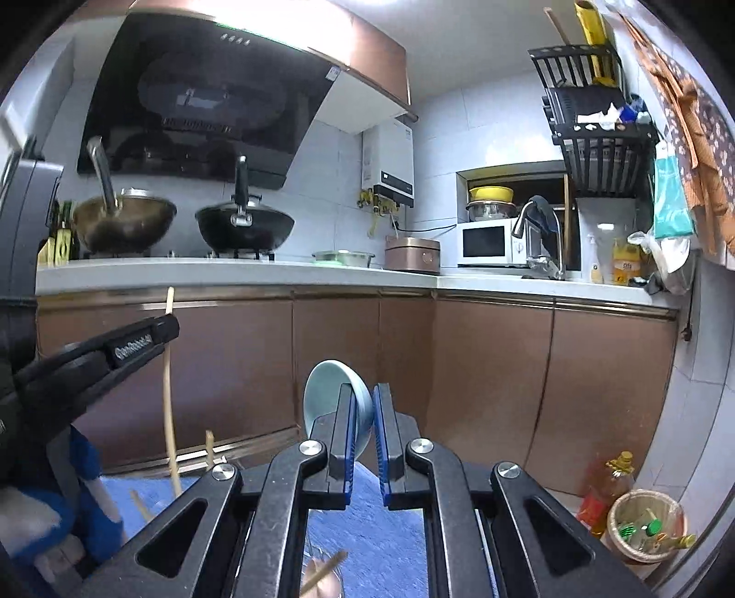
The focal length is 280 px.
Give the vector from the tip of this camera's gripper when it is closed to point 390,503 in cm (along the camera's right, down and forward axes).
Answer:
(0.6, 1.4, -6.3)

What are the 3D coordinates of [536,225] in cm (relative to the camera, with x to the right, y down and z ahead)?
(82.4, -45.1, 110.7)

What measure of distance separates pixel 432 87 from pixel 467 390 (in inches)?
74.88

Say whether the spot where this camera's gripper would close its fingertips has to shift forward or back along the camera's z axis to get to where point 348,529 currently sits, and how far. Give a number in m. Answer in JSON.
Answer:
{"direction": "forward", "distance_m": 0.152}

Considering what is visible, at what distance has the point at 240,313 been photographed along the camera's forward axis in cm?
52.3

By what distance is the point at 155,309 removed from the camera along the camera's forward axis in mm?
397

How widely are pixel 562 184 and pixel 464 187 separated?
617 mm

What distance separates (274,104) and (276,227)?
50.3cm

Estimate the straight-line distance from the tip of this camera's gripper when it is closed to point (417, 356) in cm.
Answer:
88.4

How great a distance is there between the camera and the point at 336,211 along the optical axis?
1.372m

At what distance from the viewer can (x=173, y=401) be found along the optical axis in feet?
1.416

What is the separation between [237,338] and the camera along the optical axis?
0.523 metres

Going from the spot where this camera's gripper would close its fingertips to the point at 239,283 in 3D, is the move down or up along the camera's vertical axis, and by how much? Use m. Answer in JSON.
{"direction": "up", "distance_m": 0.107}

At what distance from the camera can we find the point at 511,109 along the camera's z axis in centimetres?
113.4

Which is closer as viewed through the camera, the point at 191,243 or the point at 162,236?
the point at 162,236

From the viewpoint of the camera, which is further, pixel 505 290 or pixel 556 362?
pixel 505 290

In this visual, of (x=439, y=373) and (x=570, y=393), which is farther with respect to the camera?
(x=439, y=373)

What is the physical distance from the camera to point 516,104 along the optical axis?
1103 mm

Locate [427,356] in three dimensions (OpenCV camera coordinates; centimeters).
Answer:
(24.1, 13.6, 103.8)

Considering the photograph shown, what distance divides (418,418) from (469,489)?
1059 mm

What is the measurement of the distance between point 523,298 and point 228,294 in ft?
2.705

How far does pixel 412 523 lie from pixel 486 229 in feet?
4.682

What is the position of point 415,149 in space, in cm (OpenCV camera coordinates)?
(34.4, -114.4, 162.4)

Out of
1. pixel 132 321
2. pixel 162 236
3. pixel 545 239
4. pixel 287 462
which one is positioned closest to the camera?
pixel 287 462

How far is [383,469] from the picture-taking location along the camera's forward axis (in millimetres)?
74

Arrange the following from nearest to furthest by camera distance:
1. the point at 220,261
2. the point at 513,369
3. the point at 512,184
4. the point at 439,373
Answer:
the point at 220,261 < the point at 513,369 < the point at 439,373 < the point at 512,184

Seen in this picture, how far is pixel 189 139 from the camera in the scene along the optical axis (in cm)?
69.8
